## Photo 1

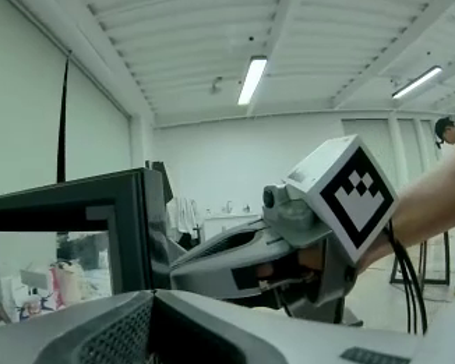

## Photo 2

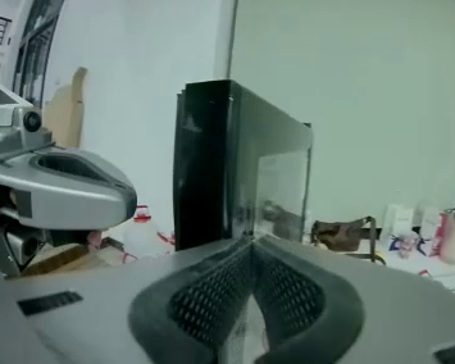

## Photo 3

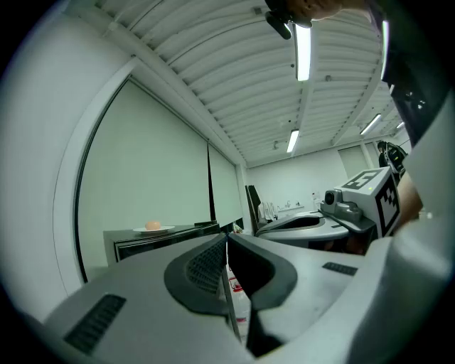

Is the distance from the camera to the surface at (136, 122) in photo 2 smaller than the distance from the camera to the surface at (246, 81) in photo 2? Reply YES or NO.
NO
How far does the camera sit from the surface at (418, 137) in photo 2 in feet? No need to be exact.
3 feet
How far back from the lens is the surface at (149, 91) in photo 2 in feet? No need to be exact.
4 feet
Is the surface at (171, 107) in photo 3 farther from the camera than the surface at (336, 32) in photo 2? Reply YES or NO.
YES
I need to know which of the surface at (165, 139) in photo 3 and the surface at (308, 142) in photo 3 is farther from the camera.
The surface at (308, 142) in photo 3
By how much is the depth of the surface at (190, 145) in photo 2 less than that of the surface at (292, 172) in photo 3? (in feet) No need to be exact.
13 feet
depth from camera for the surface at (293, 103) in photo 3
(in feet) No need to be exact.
6 feet
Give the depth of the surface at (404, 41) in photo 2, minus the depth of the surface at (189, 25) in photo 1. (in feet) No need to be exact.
-4 feet
